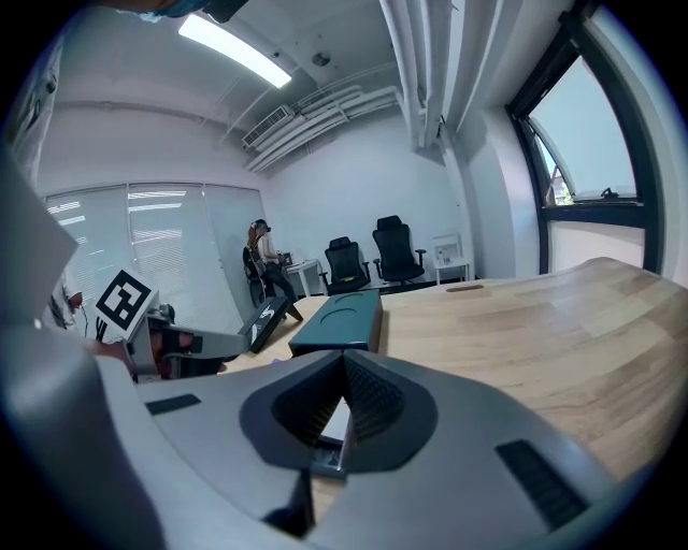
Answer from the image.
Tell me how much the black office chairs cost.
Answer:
Can't tell from the photo
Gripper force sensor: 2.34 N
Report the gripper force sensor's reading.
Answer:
The gripper force sensor reads 2.34 N.
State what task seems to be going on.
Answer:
Handling small items on a table with grippers
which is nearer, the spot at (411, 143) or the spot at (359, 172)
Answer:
spot at (411, 143)
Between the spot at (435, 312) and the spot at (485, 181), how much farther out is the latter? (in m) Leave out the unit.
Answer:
0.76
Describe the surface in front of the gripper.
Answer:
It is a light wooden tabletop with a visible wood grain.
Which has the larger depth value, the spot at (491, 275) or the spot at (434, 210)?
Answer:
spot at (434, 210)
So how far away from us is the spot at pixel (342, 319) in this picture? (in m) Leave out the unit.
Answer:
0.32
